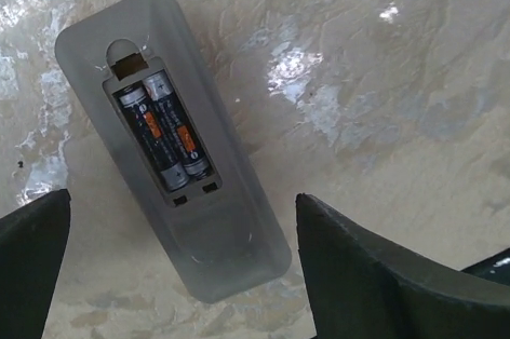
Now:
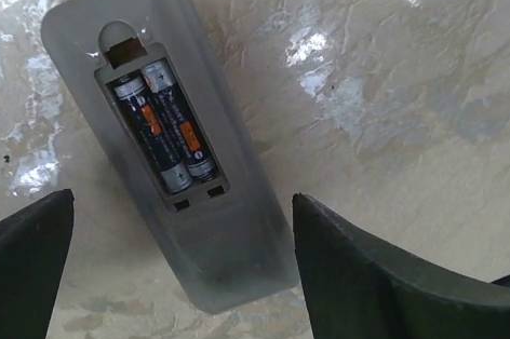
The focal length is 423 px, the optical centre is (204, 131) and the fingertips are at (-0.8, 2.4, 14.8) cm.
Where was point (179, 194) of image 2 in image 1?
[177, 191]
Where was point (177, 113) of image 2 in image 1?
[175, 119]
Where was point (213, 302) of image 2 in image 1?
[209, 293]
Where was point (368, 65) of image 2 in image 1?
[342, 74]
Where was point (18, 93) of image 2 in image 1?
[32, 104]
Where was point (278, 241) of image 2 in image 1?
[267, 233]
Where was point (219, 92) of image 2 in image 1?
[212, 99]
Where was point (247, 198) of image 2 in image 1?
[239, 193]
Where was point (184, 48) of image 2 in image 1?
[180, 61]
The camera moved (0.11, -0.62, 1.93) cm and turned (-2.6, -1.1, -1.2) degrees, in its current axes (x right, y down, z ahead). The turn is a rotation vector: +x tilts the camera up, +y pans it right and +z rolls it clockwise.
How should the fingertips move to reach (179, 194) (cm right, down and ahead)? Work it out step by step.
In image 1: (177, 191)
Lens distortion: small
With the camera's turn undone = (177, 191) rotated by (2.6, 1.1, 1.2) degrees = (184, 171)
Parallax in y = 171 - 194 = -23 px
Pixels from centre = 171 - 131 = 40 px
Depth = (focal length * move down - pixels from centre * move ahead) / parallax = (423 * (-0.62) - 40 * 1.93) / (-23) = (-262.26 - 77.2) / (-23) = -339.46 / (-23) = 14.8 cm
Right of the camera = (x - centre x) * depth / focal length = (179 - 204) * 14.8 / 423 = -0.9 cm
Down from the camera = (y - centre y) * depth / focal length = (194 - 131) * 14.8 / 423 = 2.2 cm
From the fingertips = (right, down, depth) - fingertips = (-0.9, 2.2, 14.8) - (-0.8, 2.4, 14.8) = (-0.1, -0.2, 0.0) cm
Is that point where the fingertips would close? yes
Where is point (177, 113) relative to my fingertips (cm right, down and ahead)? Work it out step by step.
In image 1: (175, 119)
Lens distortion: small
With the camera's turn undone = (175, 119) rotated by (2.6, 1.1, 1.2) degrees = (184, 99)
Parallax in y = 99 - 113 = -14 px
Pixels from centre = 99 - 131 = -32 px
Depth = (focal length * move down - pixels from centre * move ahead) / parallax = (423 * (-0.62) - (-32) * 1.93) / (-14) = (-262.26 - (-61.76)) / (-14) = -200.5 / (-14) = 14.3 cm
Right of the camera = (x - centre x) * depth / focal length = (177 - 204) * 14.3 / 423 = -0.9 cm
Down from the camera = (y - centre y) * depth / focal length = (113 - 131) * 14.3 / 423 = -0.6 cm
From the fingertips = (right, down, depth) - fingertips = (-0.9, -0.6, 14.3) - (-0.8, 2.4, 14.8) = (-0.1, -3.0, -0.5) cm
Is that point where the fingertips would close? no
